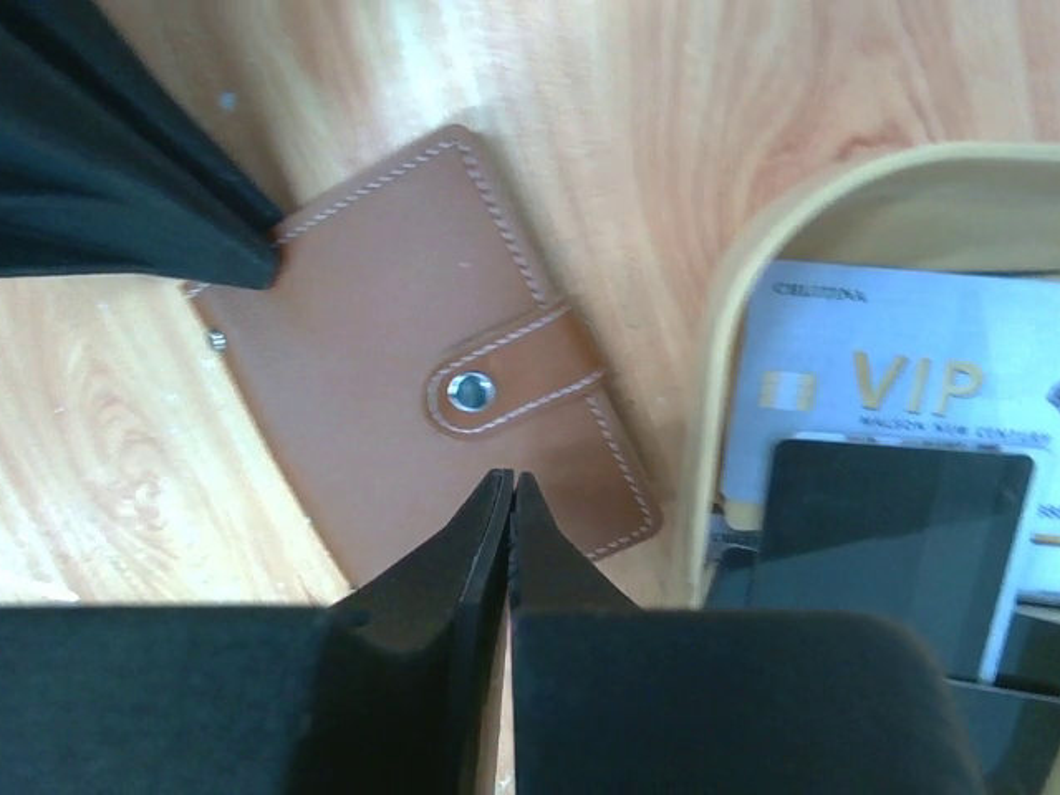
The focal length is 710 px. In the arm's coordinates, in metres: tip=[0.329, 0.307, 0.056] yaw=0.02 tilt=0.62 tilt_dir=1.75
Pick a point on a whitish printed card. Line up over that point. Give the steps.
Whitish printed card: at (898, 356)
Spot straight below the gripper: (526, 447)
Gap right in the picture ≈ 0.080 m
Gap up in the picture ≈ 0.026 m
Picture right, in the arm's axes = (cos(yaw), sin(yaw)) = (cos(0.02), sin(0.02)) = (1.000, 0.020)
Picture up, in the arm's axes = (-sin(yaw), cos(yaw)) = (-0.020, 1.000)
Move = gap right * picture right + gap up * picture up = 0.080 * (1.000, 0.020) + 0.026 * (-0.020, 1.000) = (0.079, 0.028) m
Goal = tip + move = (0.329, 0.307) + (0.079, 0.028) = (0.408, 0.335) m
Distance to move = sqrt(0.079^2 + 0.028^2) = 0.084 m
Lined up to begin with (within 0.02 m)? 0.084 >= 0.02, so no
